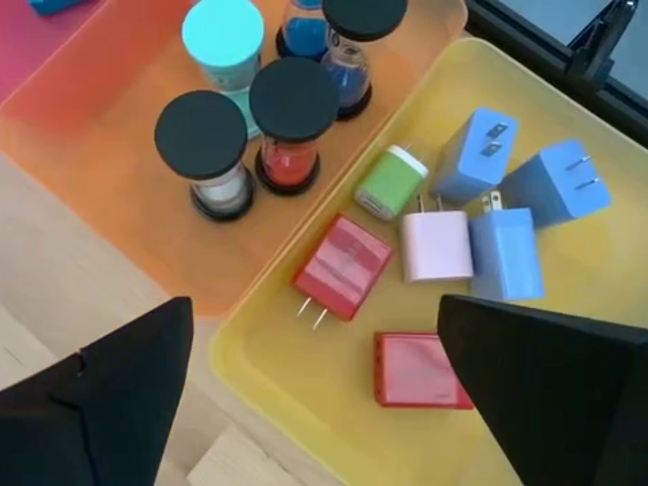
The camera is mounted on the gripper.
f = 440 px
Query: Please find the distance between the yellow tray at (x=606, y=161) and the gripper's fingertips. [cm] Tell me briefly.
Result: 26.5cm.
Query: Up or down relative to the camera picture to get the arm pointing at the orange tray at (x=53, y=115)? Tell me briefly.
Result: Nudge it up.
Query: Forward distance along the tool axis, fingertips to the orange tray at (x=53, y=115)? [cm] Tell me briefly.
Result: 20.6cm forward.
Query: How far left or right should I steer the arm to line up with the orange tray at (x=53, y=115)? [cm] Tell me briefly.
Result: 16.2cm to the left, approximately.
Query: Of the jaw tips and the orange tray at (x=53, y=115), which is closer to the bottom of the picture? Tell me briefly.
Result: The jaw tips are nearer the bottom of the picture than the orange tray at (x=53, y=115).
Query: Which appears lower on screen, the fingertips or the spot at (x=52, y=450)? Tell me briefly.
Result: The spot at (x=52, y=450) is lower in the image.
